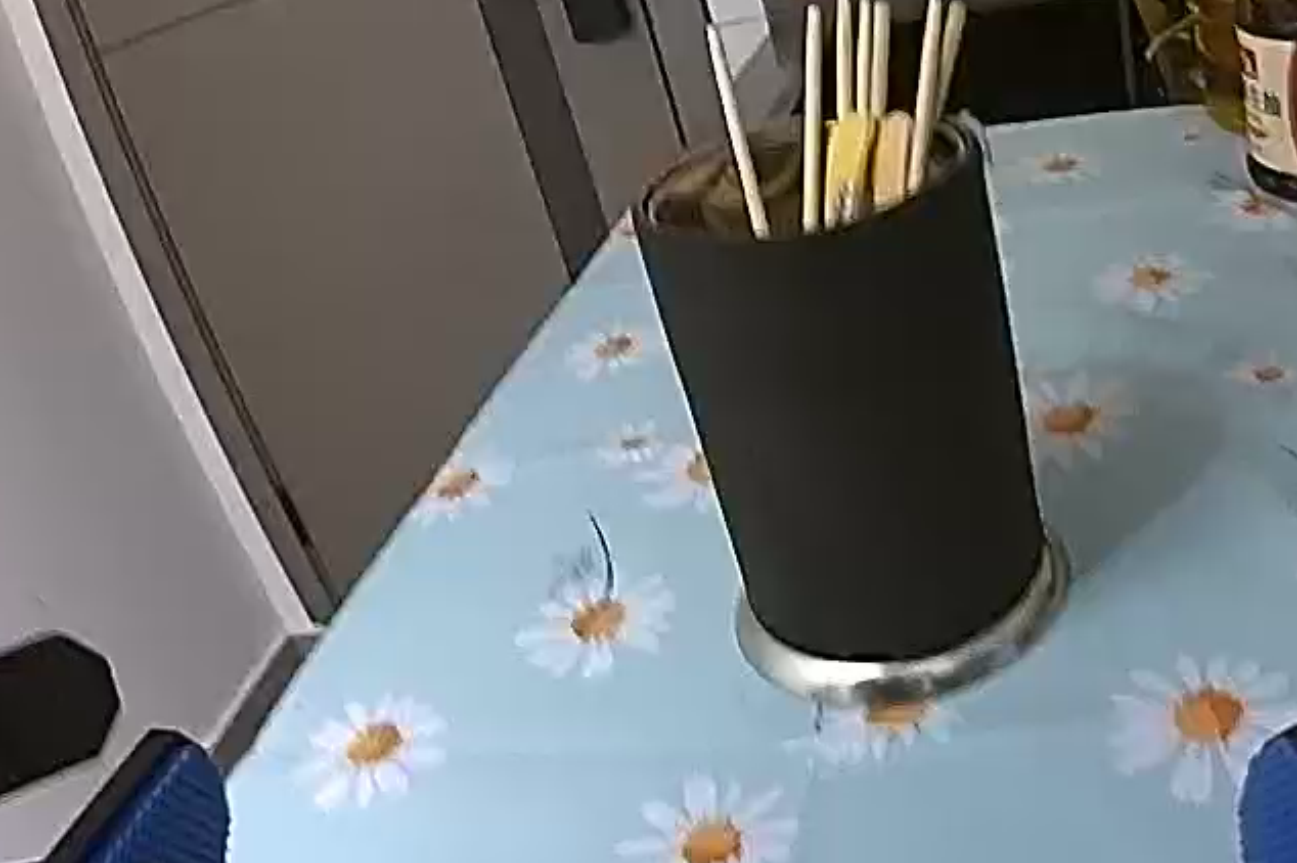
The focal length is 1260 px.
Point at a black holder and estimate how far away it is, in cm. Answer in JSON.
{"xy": [847, 365], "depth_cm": 35.3}
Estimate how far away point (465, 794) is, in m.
0.410
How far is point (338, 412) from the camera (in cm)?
179.4
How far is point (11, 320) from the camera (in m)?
1.533
